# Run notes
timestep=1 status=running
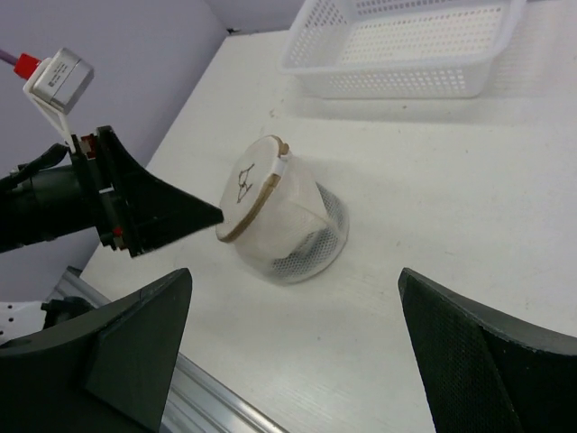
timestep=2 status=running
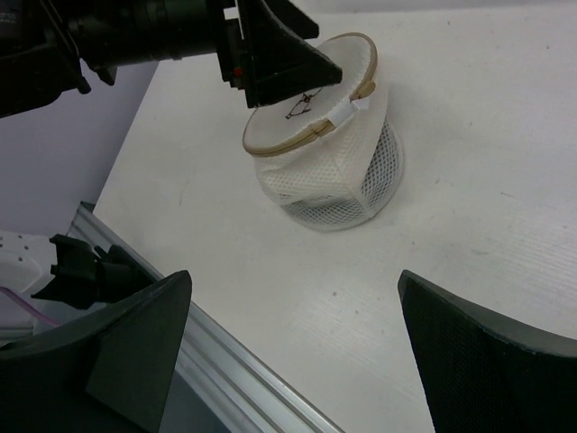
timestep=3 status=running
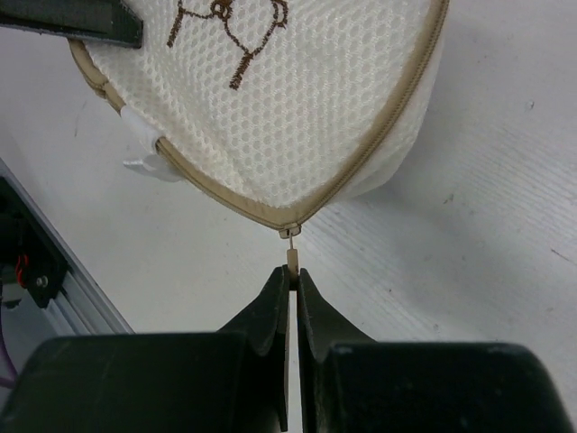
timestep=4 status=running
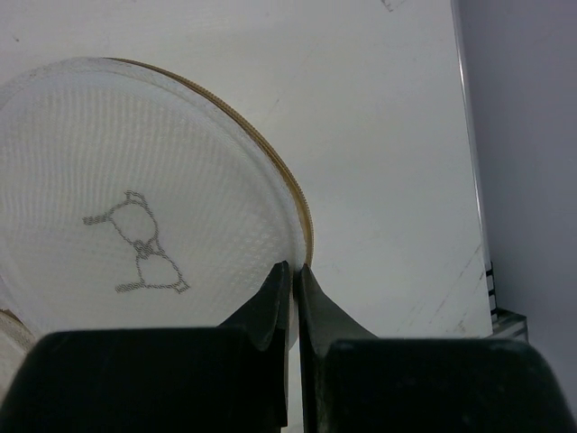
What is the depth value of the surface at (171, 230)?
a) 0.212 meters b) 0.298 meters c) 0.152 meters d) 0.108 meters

c) 0.152 meters

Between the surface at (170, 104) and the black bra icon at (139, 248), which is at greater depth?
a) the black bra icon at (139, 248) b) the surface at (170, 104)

a) the black bra icon at (139, 248)

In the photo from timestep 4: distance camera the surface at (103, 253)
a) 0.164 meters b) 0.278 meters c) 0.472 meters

a) 0.164 meters

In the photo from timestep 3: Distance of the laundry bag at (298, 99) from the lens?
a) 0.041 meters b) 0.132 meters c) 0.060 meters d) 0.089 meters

b) 0.132 meters

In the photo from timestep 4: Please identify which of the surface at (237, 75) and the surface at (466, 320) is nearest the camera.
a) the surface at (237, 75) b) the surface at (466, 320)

a) the surface at (237, 75)

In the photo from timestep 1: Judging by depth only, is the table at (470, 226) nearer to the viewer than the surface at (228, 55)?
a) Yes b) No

a) Yes

